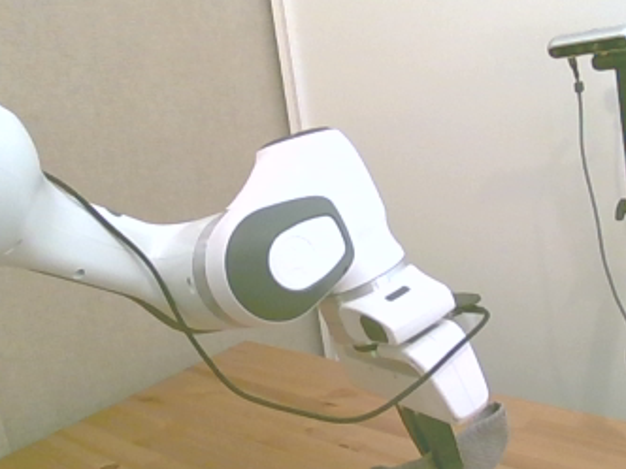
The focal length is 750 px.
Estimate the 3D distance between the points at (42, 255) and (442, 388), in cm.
30.9
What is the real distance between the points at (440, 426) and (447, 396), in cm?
10.1
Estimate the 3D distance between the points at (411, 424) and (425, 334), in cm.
14.0
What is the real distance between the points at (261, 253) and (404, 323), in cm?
12.3
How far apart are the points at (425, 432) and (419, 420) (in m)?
0.01
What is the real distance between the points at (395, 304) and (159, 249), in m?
0.20
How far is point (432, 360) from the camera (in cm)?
56.9
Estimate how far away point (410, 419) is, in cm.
68.2
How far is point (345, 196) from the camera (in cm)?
59.2
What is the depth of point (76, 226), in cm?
55.9
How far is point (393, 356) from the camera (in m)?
0.63
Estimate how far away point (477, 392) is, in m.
0.58
